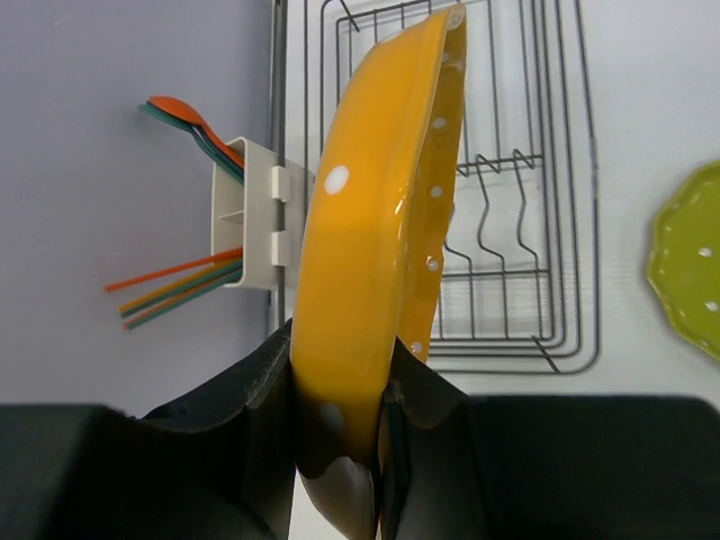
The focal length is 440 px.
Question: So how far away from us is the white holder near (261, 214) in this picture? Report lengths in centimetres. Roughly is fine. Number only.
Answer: 38

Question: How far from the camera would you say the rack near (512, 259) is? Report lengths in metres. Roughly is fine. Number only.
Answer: 0.43

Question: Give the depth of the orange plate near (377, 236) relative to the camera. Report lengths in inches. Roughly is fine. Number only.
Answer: 3

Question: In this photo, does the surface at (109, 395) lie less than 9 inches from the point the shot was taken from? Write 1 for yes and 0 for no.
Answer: 0

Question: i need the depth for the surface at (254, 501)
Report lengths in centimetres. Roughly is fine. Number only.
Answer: 7

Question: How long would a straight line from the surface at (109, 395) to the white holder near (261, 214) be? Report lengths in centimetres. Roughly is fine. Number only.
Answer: 18

